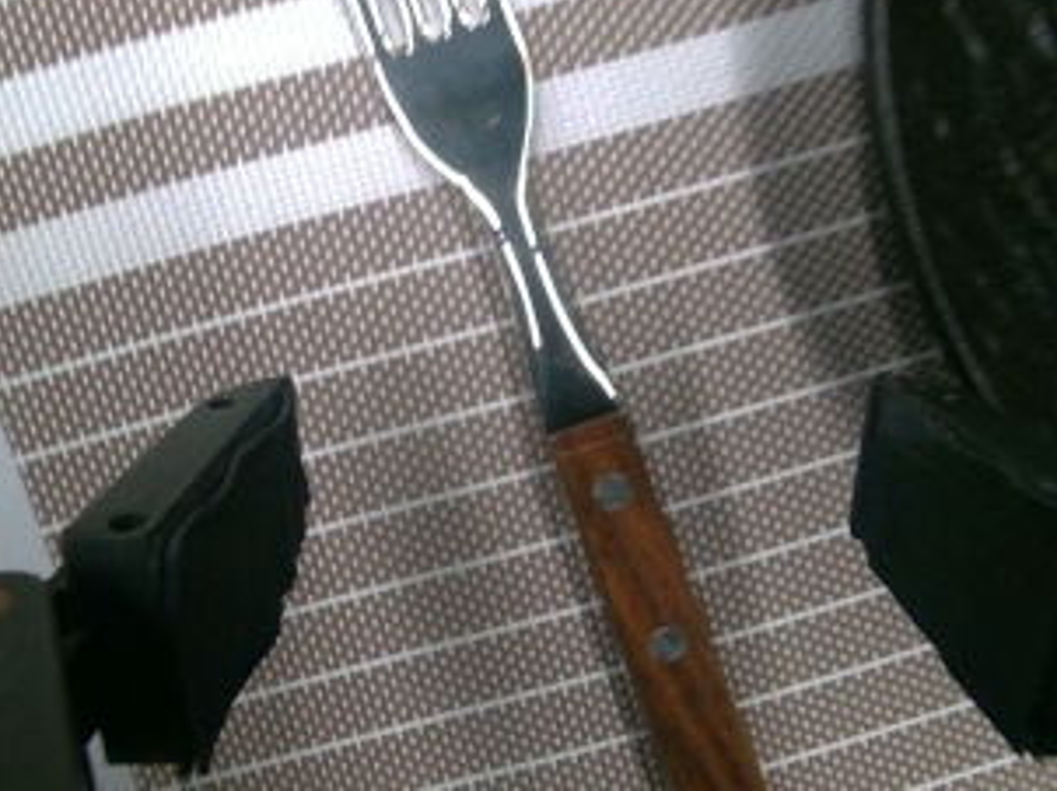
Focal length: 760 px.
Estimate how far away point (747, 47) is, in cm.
12.4
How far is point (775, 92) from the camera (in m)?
0.125
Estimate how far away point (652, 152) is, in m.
0.125
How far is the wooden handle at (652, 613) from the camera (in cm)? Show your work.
True size ≈ 1.5 cm
Opposite edges: (614, 628), (696, 597)
Apparent size = √((696 - 614)² + (628 - 597)²) = 88 px
Depth = focal length × true size / apparent size = 760 × 1.5 / 88 = 13.0 cm
